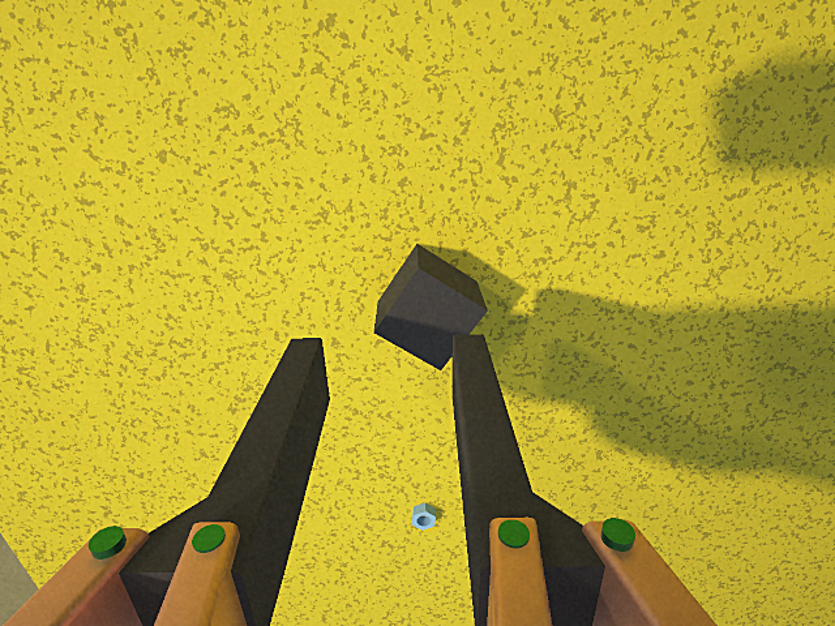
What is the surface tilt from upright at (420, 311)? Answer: 90°
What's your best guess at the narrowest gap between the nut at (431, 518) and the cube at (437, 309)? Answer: 8.1 centimeters
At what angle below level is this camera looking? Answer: 66°
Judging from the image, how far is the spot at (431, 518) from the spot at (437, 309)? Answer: 10.9 centimeters
